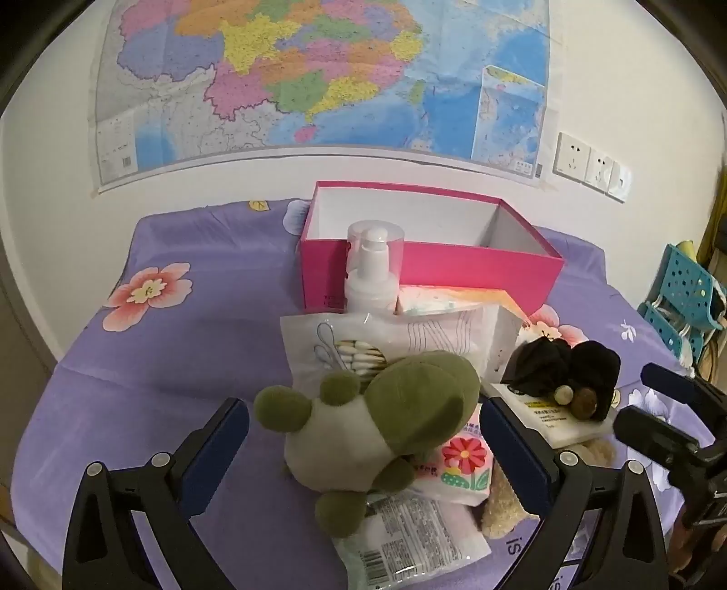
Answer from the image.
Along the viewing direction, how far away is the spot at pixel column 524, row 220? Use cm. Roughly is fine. 32 cm.
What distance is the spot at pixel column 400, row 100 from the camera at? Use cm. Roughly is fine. 33 cm.
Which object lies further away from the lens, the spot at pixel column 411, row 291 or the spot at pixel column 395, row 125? The spot at pixel column 395, row 125.
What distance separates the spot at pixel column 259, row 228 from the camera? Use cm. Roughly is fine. 42 cm.
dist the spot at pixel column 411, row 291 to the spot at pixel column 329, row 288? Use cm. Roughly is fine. 8 cm.
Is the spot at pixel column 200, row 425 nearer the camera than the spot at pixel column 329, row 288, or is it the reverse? The spot at pixel column 200, row 425.
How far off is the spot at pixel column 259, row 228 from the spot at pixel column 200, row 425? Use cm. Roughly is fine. 33 cm.
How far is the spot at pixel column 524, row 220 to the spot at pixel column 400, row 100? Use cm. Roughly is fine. 26 cm.
